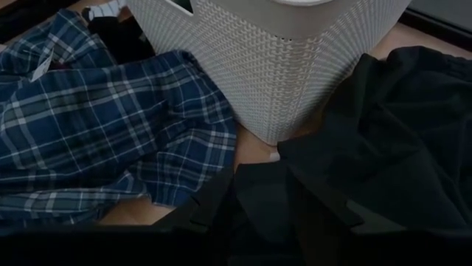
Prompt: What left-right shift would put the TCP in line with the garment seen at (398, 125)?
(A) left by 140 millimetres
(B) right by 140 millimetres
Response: B

